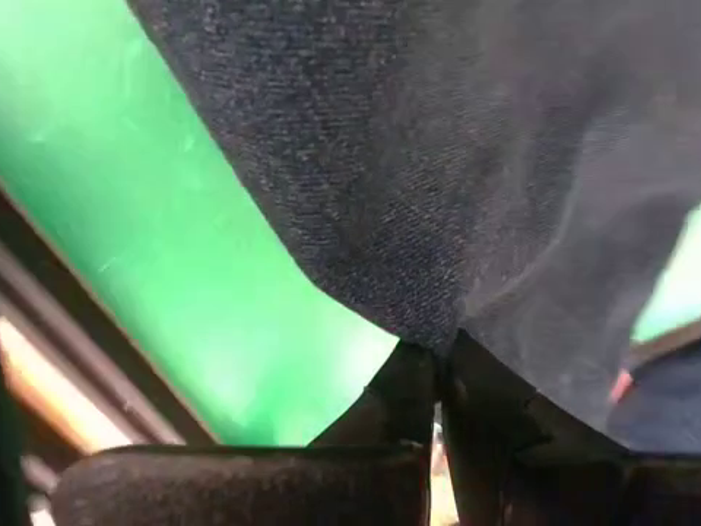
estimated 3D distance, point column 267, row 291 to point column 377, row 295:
119 mm
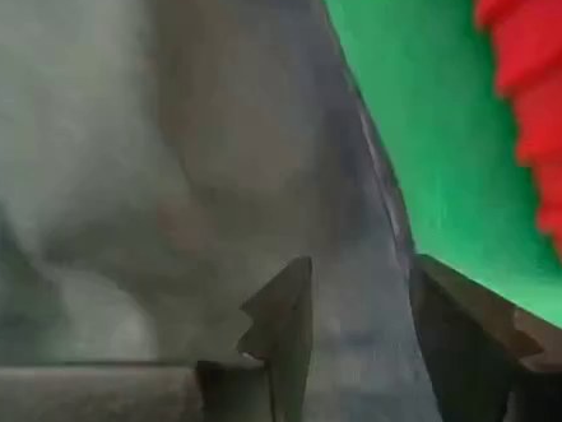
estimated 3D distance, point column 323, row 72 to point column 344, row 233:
64 mm
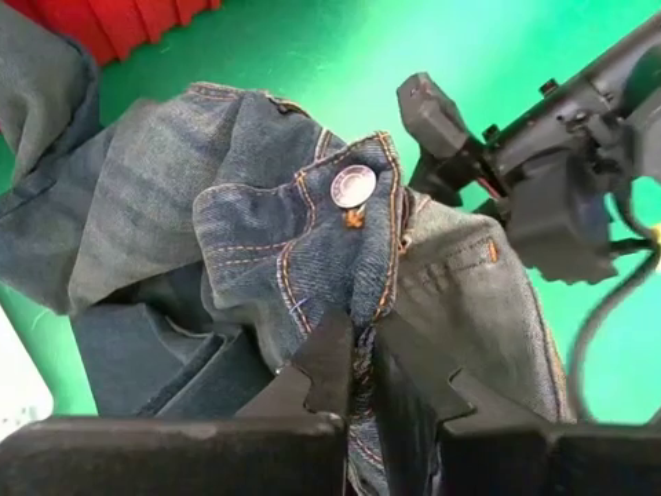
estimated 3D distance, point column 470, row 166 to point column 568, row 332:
238 mm
